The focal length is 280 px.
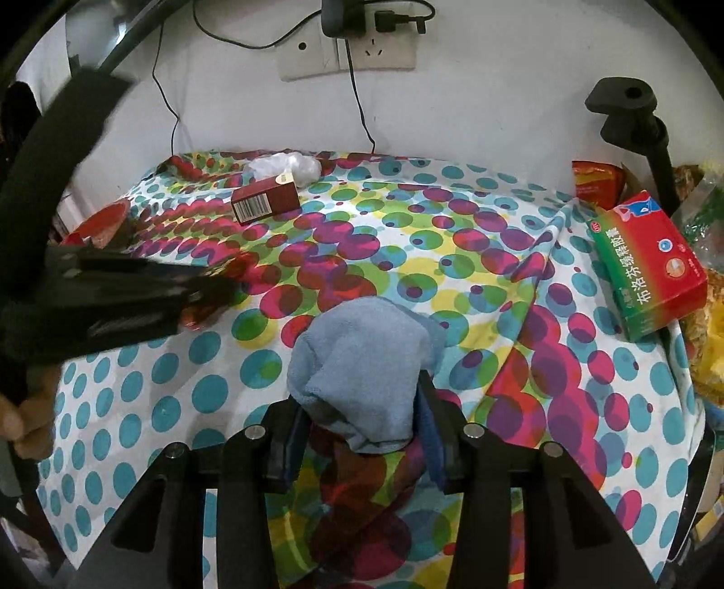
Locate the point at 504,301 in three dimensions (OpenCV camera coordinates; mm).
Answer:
(81, -3, 143)

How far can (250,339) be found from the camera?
0.504 ft

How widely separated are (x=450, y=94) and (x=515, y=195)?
5.06 inches

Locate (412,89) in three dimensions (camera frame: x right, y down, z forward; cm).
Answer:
(5.6, -23.7, 22.9)

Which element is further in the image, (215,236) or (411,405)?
(215,236)

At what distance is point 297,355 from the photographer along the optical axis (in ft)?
0.33

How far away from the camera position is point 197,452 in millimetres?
67

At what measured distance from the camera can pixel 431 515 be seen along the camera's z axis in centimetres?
8.7

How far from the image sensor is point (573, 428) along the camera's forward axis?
0.319 feet

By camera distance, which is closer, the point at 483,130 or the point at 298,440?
the point at 298,440

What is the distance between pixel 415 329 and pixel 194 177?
0.46 meters

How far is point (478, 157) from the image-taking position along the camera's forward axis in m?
0.26

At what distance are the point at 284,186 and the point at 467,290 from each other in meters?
0.17

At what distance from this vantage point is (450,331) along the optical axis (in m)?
0.14

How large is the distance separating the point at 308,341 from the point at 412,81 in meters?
0.29

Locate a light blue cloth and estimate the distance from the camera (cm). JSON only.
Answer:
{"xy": [362, 367], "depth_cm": 9.5}

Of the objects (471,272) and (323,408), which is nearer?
(323,408)

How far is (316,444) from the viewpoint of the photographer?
11.1 cm

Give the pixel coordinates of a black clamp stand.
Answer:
(634, 118)
